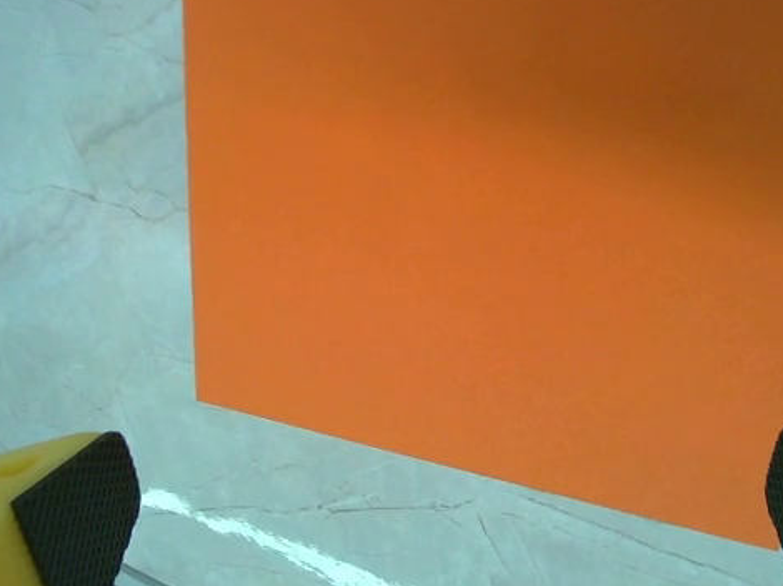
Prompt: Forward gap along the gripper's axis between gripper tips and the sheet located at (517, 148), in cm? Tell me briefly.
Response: Estimated 9.9 cm.

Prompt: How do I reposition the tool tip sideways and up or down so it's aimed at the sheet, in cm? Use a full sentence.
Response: Move 1.9 cm right and 1.1 cm up to align with the sheet.

